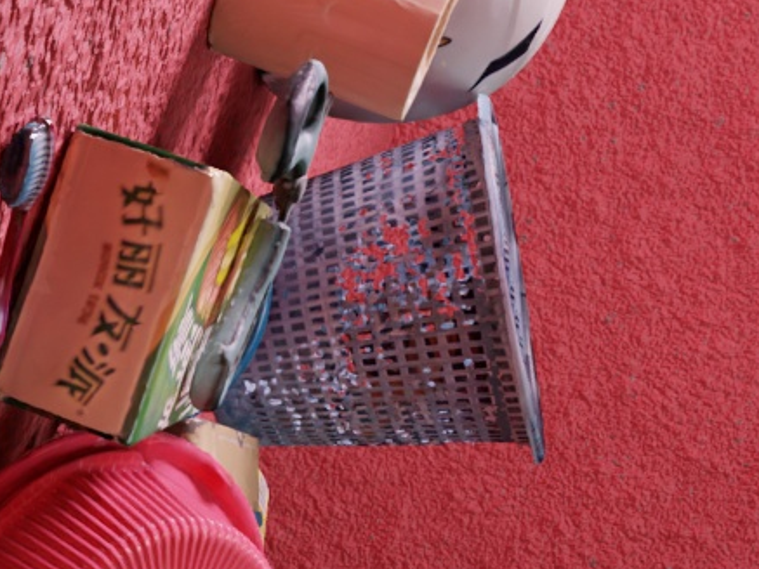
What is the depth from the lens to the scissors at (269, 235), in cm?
70.2
